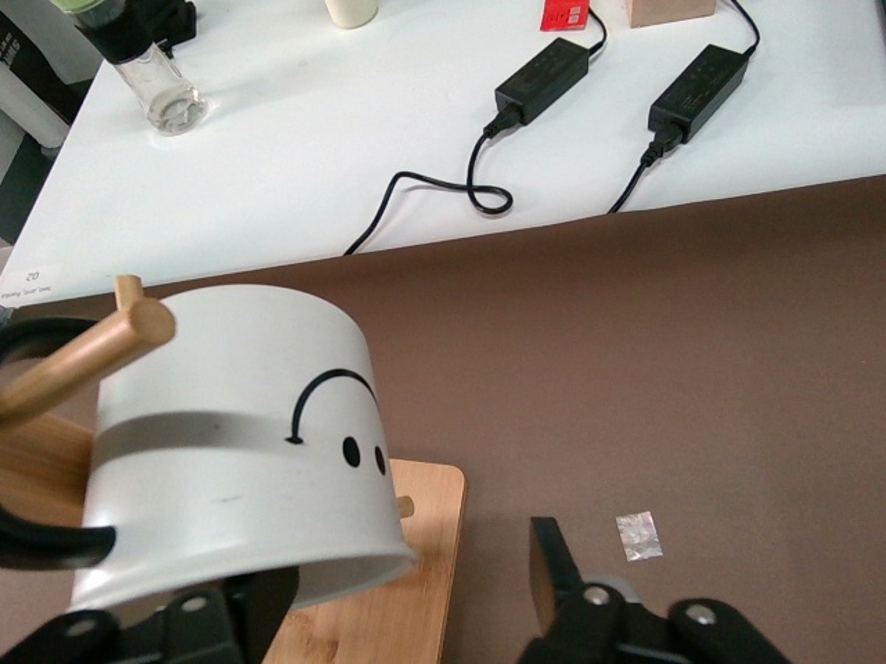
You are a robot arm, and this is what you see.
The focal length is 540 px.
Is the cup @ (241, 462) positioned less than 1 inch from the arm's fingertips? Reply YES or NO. NO
